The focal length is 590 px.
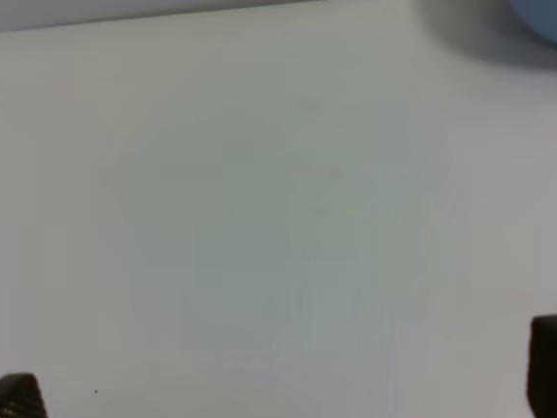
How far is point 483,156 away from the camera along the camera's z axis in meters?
0.483

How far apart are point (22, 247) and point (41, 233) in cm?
1.6

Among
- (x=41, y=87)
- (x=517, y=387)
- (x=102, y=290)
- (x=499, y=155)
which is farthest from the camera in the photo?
(x=41, y=87)

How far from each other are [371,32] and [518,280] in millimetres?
316

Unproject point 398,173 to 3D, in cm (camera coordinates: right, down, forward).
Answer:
(9.7, -2.9, 47.7)

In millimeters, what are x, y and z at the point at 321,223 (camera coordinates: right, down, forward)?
(33, 11, 448)

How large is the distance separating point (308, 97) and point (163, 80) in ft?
0.475

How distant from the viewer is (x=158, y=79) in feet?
1.906

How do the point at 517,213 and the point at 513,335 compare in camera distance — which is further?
the point at 517,213

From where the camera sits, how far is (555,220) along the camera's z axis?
434 mm

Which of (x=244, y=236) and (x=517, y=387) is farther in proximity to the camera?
(x=244, y=236)

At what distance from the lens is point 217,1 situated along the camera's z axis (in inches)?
26.32

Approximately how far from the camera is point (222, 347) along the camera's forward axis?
38.6cm

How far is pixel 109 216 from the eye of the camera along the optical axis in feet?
1.534

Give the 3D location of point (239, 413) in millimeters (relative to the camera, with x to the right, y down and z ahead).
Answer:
(-23, 123, 356)

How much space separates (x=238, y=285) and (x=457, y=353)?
0.500ft

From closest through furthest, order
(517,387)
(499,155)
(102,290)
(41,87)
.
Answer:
(517,387) → (102,290) → (499,155) → (41,87)

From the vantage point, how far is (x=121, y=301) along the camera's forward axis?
1.360 ft

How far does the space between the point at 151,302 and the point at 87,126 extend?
0.207 metres

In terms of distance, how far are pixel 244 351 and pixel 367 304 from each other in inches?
3.49

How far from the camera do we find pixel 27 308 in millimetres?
416

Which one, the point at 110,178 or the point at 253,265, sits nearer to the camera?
the point at 253,265

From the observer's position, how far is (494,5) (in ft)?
2.056
